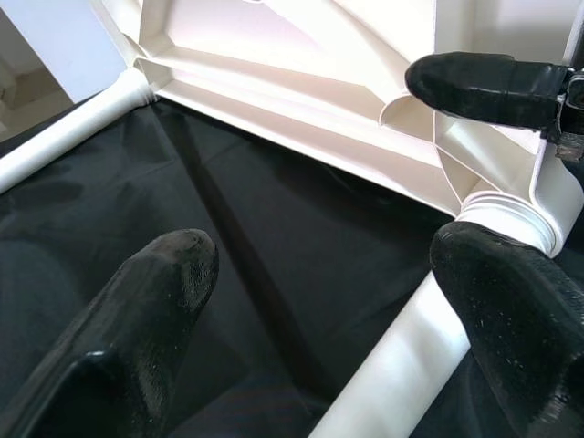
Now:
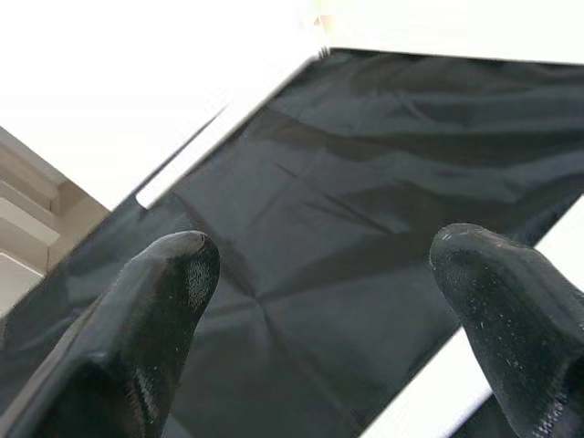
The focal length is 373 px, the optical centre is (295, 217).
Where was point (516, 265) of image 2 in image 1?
on the gripper
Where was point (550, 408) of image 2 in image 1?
on the gripper
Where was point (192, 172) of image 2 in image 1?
hidden
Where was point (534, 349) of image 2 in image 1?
on the gripper
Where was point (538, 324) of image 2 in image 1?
on the gripper
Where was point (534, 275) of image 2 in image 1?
on the gripper
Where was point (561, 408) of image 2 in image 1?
on the gripper
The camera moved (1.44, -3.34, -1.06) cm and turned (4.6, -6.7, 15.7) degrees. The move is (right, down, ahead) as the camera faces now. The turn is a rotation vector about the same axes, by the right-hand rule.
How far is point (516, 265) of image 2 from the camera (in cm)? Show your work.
Same point in image 1: it moves with the camera, so can't triangulate
Estimated depth ≈ 7.0 cm
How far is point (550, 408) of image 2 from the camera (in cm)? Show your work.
Same point in image 1: it moves with the camera, so can't triangulate
Estimated depth ≈ 6.1 cm
